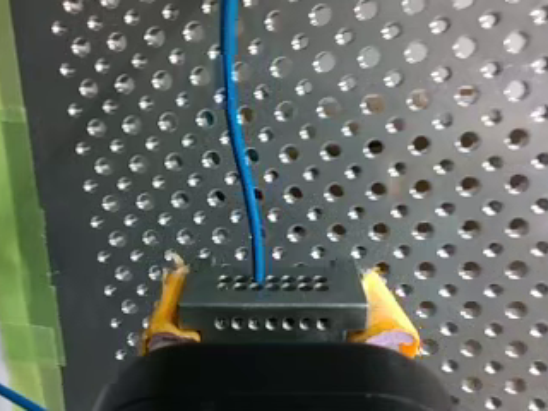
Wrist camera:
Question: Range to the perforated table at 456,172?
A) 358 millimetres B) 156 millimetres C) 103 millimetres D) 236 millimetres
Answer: D

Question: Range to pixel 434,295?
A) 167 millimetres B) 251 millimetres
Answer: B

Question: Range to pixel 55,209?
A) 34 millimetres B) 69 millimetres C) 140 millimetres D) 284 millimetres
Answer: D

